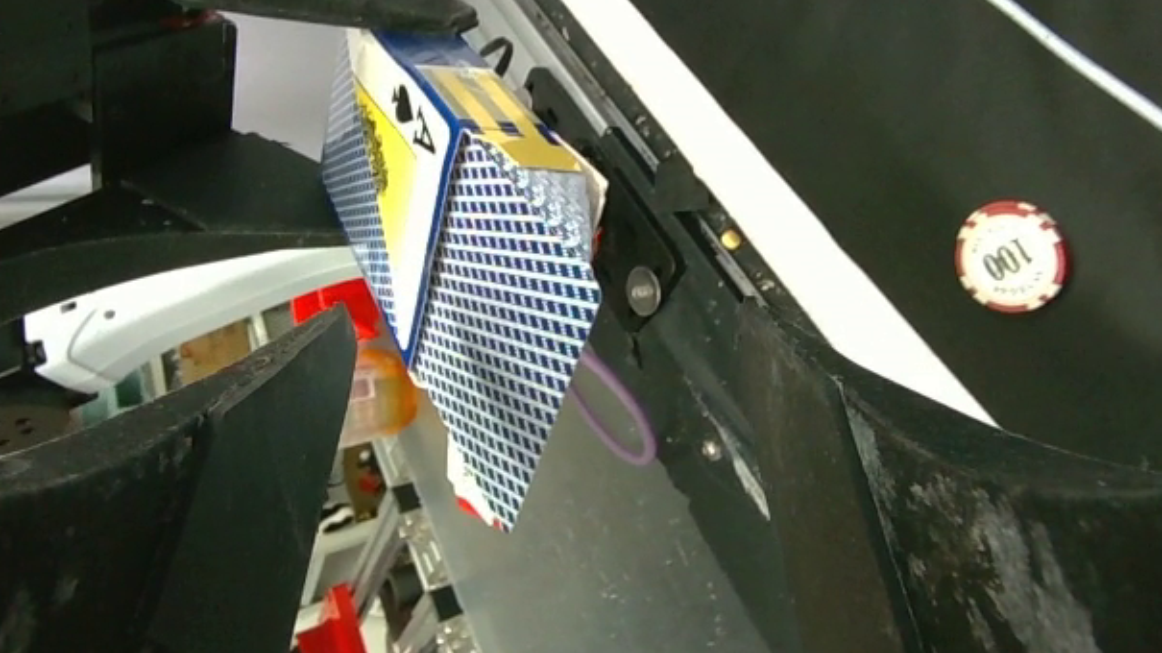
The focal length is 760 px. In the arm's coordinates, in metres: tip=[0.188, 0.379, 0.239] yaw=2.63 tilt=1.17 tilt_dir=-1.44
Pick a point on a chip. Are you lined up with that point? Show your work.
Chip: pixel (1013, 262)
Going straight down, the gripper lands at: (544, 322)
Offset right in the image ≈ -0.012 m (as if seen from straight overhead; perspective puts the point's pixel right of the landing spot)
Offset up in the image ≈ -0.003 m
Image right, in the arm's axes = (cos(yaw), sin(yaw)) = (cos(2.63), sin(2.63)) = (-0.872, 0.490)
Image up, in the arm's axes = (-sin(yaw), cos(yaw)) = (-0.490, -0.872)
Move = offset right * image right + offset up * image up = -0.012 * (-0.872, 0.490) + (-0.003) * (-0.490, -0.872) = (0.012, -0.003) m
New position = tip + move = (0.188, 0.379) + (0.012, -0.003) = (0.200, 0.376) m
Length of the move = sqrt(0.012^2 + (-0.003)^2) = 0.012 m
Lined up (within 0.02 m)? 0.012 < 0.02, so yes
